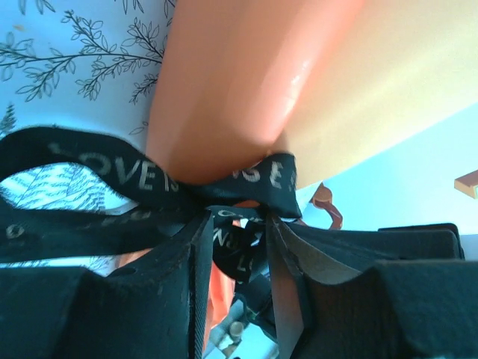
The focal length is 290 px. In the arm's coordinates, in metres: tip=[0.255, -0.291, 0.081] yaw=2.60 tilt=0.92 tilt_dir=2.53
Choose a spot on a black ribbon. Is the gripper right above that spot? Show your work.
Black ribbon: pixel (33, 235)
Where the gripper would land: (238, 216)
Offset right in the image ≈ -0.068 m
Offset up in the image ≈ 0.021 m, ignoring height (the point only appears below the landing spot because of the viewpoint)
Image right, in the arm's axes = (cos(yaw), sin(yaw)) = (cos(2.60), sin(2.60)) = (-0.857, 0.516)
Image up, in the arm's axes = (-sin(yaw), cos(yaw)) = (-0.516, -0.857)
Move = offset right × image right + offset up × image up = -0.068 × (-0.857, 0.516) + 0.021 × (-0.516, -0.857) = (0.047, -0.053) m
Goal = tip + move = (0.255, -0.291) + (0.047, -0.053) = (0.302, -0.344) m
Length of the move = √(0.047² + (-0.053)²) = 0.071 m
Lined up (within 0.02 m)? 0.071 ≥ 0.02, so no
